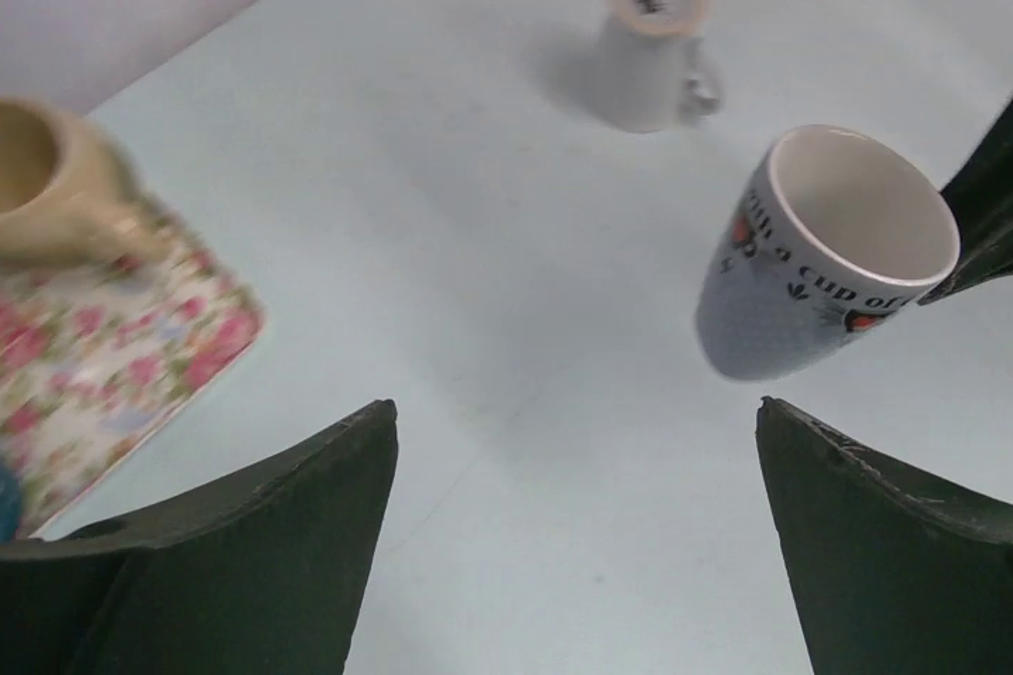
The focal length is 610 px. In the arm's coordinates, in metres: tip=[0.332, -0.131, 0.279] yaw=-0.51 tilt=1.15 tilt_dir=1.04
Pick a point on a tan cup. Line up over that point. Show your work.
Tan cup: pixel (67, 216)
Where the gripper would land: (562, 476)
Error right in the picture ≈ -0.291 m
Error up in the picture ≈ 0.142 m
Picture right, in the arm's axes = (cos(yaw), sin(yaw)) = (cos(-0.51), sin(-0.51)) = (0.873, -0.488)
Picture up, in the arm's axes = (-sin(yaw), cos(yaw)) = (0.488, 0.873)
Move = error right × picture right + error up × picture up = -0.291 × (0.873, -0.488) + 0.142 × (0.488, 0.873) = (-0.185, 0.266) m
Target = tip + move = (0.332, -0.131) + (-0.185, 0.266) = (0.147, 0.135) m
Distance to move = √((-0.185)² + 0.266²) = 0.324 m
Already lined up (within 0.02 m)? 0.324 ≥ 0.02, so no
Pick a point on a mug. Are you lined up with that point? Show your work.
Mug: pixel (785, 276)
Where the gripper would land: (562, 476)
Error right in the picture ≈ 0.067 m
Error up in the picture ≈ 0.049 m
Picture right, in the arm's axes = (cos(yaw), sin(yaw)) = (cos(-0.51), sin(-0.51)) = (0.873, -0.488)
Picture up, in the arm's axes = (-sin(yaw), cos(yaw)) = (0.488, 0.873)
Move = error right × picture right + error up × picture up = 0.067 × (0.873, -0.488) + 0.049 × (0.488, 0.873) = (0.082, 0.010) m
Target = tip + move = (0.332, -0.131) + (0.082, 0.010) = (0.414, -0.121) m
Distance to move = √(0.082² + 0.010²) = 0.083 m
Lined up (within 0.02 m)? 0.083 ≥ 0.02, so no
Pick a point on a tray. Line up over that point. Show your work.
Tray: pixel (107, 339)
Where the gripper would land: (562, 476)
Error right in the picture ≈ -0.309 m
Error up in the picture ≈ 0.088 m
Picture right, in the arm's axes = (cos(yaw), sin(yaw)) = (cos(-0.51), sin(-0.51)) = (0.873, -0.488)
Picture up, in the arm's axes = (-sin(yaw), cos(yaw)) = (0.488, 0.873)
Move = error right × picture right + error up × picture up = -0.309 × (0.873, -0.488) + 0.088 × (0.488, 0.873) = (-0.227, 0.228) m
Target = tip + move = (0.332, -0.131) + (-0.227, 0.228) = (0.105, 0.097) m
Distance to move = √((-0.227)² + 0.228²) = 0.322 m
Already lined up (within 0.02 m)? 0.322 ≥ 0.02, so no
